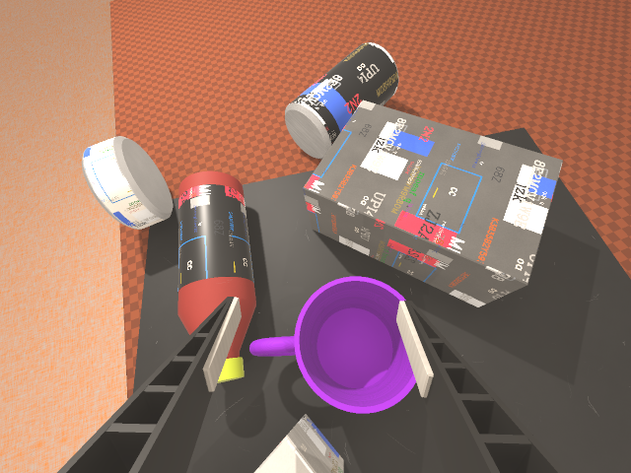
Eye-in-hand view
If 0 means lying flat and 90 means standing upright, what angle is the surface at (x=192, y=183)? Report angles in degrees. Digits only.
12
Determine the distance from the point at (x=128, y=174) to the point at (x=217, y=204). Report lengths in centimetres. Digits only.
8
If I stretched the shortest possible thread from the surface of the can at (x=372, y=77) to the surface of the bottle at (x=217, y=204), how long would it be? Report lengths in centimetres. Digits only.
8
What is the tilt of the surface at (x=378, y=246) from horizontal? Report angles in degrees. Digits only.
90
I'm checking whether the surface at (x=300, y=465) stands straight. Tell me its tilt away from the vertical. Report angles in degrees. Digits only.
89
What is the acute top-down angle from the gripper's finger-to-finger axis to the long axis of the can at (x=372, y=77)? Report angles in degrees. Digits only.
49
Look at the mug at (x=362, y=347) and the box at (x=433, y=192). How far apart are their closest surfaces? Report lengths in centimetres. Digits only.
4
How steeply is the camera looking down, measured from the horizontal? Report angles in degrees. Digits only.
64
